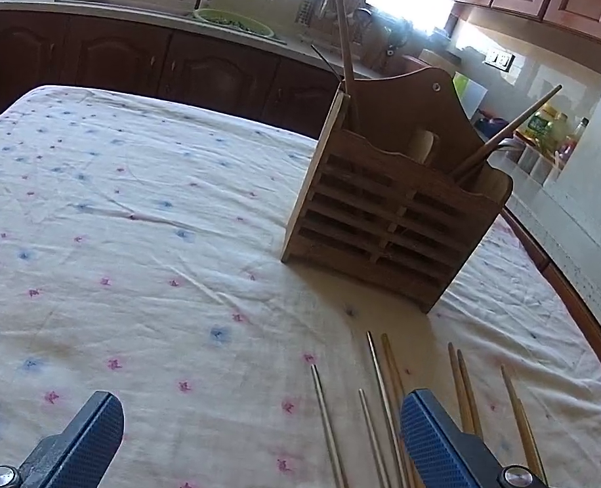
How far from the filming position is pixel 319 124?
1.364 metres

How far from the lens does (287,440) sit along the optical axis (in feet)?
0.631

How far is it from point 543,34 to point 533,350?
1.255 metres

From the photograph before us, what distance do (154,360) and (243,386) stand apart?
5.1 centimetres

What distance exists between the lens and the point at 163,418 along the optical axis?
0.175 metres

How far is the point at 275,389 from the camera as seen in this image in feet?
0.712

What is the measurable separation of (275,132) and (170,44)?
2.694 ft

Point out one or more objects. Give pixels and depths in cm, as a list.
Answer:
- flowered tablecloth (81,262): 23.5 cm
- slatted wooden utensil holder (399,213): 29.7 cm

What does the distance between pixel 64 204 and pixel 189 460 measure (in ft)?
0.722

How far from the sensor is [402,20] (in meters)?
1.537

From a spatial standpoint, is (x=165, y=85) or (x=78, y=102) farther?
(x=165, y=85)

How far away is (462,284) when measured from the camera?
41.3 centimetres

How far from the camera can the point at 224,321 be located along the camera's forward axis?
24.5cm

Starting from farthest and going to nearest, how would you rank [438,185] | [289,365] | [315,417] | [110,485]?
1. [438,185]
2. [289,365]
3. [315,417]
4. [110,485]

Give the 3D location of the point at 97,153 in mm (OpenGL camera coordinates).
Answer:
(-197, 94, -357)

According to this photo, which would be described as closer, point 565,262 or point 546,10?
point 565,262

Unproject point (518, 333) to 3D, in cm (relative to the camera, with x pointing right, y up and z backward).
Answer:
(23.5, -8.9, -38.2)

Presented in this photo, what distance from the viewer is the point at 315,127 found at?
1.369 meters
